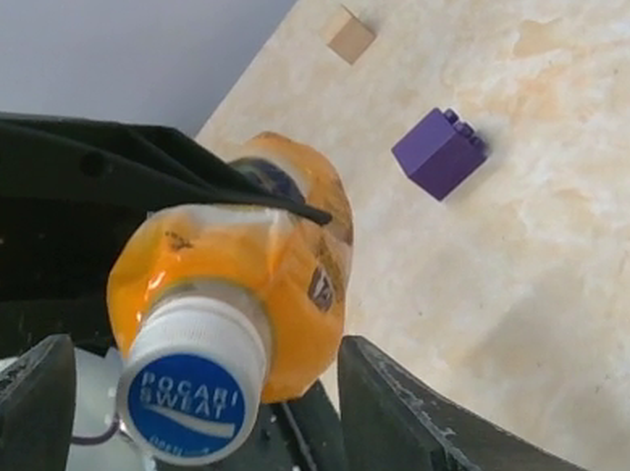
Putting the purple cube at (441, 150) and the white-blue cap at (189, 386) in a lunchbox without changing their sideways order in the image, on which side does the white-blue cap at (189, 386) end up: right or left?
Left.
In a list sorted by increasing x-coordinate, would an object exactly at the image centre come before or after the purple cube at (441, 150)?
Before.
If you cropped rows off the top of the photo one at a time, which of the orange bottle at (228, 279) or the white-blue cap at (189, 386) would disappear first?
The orange bottle.
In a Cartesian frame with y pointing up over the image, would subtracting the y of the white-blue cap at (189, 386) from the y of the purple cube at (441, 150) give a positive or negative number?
Positive.
